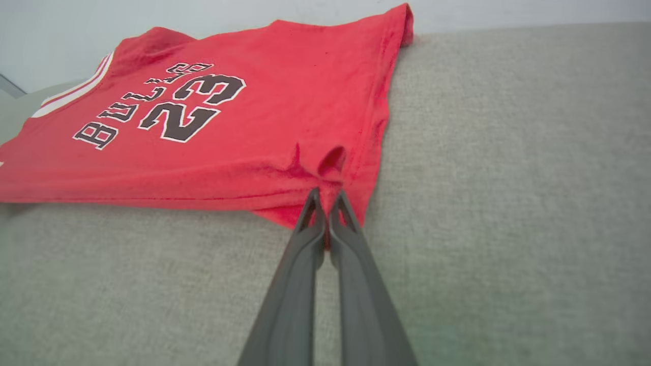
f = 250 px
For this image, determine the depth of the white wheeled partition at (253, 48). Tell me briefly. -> I can't see the white wheeled partition here.
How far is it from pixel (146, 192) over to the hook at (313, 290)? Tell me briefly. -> I don't see any hook in this image.
Where in the image do you see the garment, and how far from the camera (in m)? -> (229, 106), 0.215 m
Work out how far pixel (99, 137) is from the camera's viewpoint. Tell me briefly. -> The camera's distance to pixel (99, 137) comes out to 0.224 m.
Would you say pixel (104, 309) or pixel (441, 70) is farther from the camera? Use a full sentence. -> Of pixel (104, 309) and pixel (441, 70), the more remote from the camera is pixel (441, 70).
